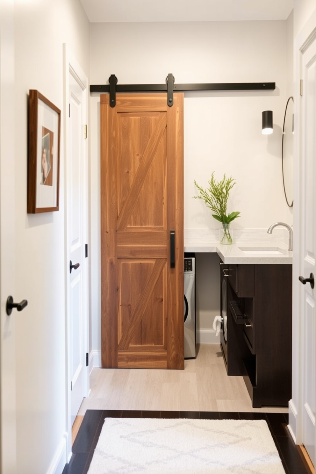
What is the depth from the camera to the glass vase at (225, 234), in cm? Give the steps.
Edges: (226, 222), (226, 244)
Physical size across the view ≈ 18.2 cm
Size in the image = 244 - 222 = 22 px
Focal length ≈ 430 px
Distance from the camera = focal length * physical size / size in the image = 430 * 18.2 / 22 = 355.7 cm
